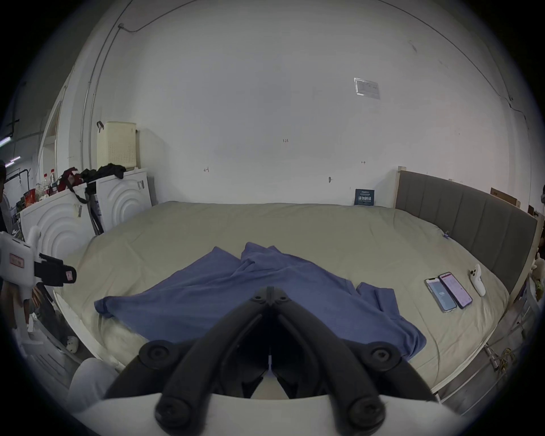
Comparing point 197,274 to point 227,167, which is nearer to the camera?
point 197,274

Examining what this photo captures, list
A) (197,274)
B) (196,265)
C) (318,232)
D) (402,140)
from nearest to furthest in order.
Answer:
(197,274) → (196,265) → (318,232) → (402,140)

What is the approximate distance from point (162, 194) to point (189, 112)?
2.622 feet

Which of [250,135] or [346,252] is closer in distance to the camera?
[346,252]

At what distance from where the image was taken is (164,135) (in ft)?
3.67

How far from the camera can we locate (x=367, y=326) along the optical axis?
0.824 feet

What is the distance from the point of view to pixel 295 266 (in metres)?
0.46

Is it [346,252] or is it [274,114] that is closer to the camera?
[346,252]

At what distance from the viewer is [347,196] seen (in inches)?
46.01

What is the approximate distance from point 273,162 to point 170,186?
0.96m

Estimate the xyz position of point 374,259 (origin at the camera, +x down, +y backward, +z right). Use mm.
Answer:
(140, -469, 348)

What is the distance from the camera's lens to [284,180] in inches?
46.31

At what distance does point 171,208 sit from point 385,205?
1689mm

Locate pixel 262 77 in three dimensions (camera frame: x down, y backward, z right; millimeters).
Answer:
(-1070, -917, -76)

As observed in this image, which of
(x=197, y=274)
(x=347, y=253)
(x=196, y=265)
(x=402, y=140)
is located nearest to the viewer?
(x=197, y=274)

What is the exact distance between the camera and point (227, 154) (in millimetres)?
1148

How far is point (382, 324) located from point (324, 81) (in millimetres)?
1417

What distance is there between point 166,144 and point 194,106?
42.0cm

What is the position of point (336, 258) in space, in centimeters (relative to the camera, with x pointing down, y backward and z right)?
(13.2, -49.6, 20.9)

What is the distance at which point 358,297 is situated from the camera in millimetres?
329

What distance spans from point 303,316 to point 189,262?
19.68 inches

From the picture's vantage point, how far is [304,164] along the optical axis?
3.690ft

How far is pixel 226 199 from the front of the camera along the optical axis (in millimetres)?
1266
